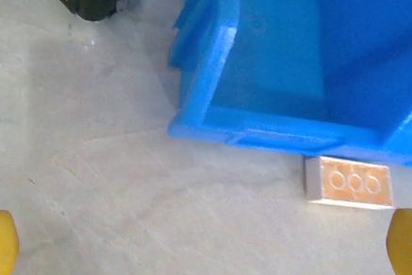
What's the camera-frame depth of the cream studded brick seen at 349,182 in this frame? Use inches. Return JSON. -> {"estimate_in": 10.8}
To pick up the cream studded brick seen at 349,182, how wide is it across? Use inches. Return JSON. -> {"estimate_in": 1.3}
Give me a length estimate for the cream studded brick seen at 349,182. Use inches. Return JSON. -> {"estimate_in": 2.7}
